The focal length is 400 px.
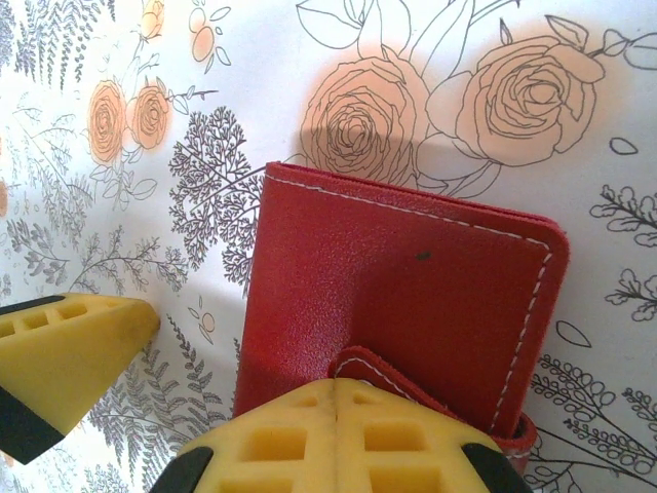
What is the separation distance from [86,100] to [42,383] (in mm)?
138

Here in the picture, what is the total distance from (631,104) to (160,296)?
168 mm

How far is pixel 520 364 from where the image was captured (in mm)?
74

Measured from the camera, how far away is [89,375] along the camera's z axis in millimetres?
160

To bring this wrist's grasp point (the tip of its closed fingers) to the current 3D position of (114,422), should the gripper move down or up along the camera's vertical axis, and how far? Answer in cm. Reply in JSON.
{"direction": "down", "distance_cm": 5.5}

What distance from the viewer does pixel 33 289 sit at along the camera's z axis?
10.47 inches

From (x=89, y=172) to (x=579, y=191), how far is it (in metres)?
0.217

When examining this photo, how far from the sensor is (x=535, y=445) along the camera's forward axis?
0.277 ft

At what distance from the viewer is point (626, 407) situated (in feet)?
0.245

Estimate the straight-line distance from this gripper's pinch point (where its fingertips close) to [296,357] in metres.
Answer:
0.016

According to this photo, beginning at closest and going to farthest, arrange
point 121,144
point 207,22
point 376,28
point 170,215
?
point 376,28 → point 207,22 → point 170,215 → point 121,144

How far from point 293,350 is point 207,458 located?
4.5 centimetres

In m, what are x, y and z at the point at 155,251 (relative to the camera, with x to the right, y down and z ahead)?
(-0.075, 0.002, 0.171)

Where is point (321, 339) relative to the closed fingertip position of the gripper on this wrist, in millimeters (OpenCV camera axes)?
(-4, -13, 5)

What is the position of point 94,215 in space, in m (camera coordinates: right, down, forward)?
(-0.122, -0.016, 0.205)

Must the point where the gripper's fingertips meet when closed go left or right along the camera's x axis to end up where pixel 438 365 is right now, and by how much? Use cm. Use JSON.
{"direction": "right", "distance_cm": 2.1}

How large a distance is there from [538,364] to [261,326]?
0.068 meters

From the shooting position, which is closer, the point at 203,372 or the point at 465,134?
the point at 465,134

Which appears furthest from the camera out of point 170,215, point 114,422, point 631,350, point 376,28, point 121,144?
point 114,422

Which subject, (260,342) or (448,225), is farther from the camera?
(260,342)

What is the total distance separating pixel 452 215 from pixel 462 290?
0.015 meters

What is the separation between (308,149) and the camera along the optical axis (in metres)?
0.118

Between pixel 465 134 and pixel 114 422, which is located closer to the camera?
pixel 465 134

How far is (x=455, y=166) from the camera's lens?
0.301 ft

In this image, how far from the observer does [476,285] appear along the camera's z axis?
76 mm

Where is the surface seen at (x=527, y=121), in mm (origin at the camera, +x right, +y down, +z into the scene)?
(40, -26, 82)

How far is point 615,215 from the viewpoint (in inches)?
2.92
